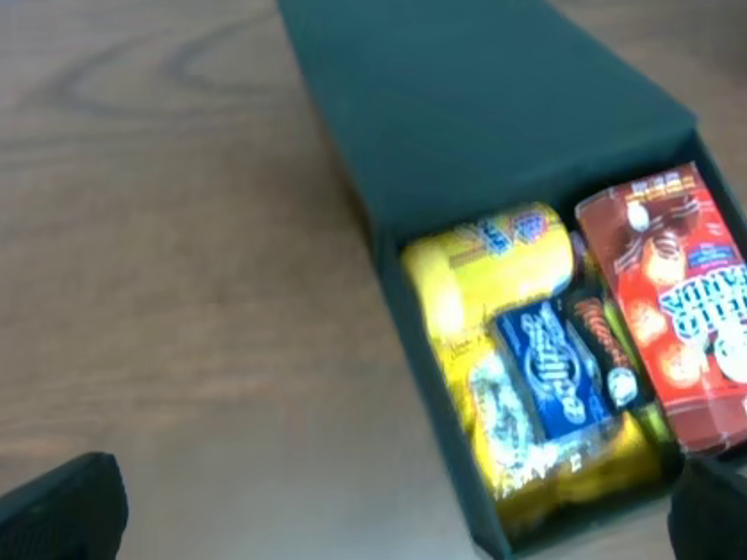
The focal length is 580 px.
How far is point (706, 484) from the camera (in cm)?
8.5
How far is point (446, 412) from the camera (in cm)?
29.5
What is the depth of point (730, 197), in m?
0.323
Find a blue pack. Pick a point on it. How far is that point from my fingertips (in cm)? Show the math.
Where the fingertips would meet: pixel (386, 488), depth ≈ 9.5 cm
Blue pack: pixel (557, 377), depth ≈ 31.3 cm
Forward = object depth − fingertip depth = 31.3 − 9.5 = 21.8 cm
Right of the fingertips ≈ 9.0 cm
Down from the fingertips ≈ 1.7 cm
Distance = √(forward² + right² + down²) = √(21.8² + 9.0² + 1.7²) = 23.6 cm
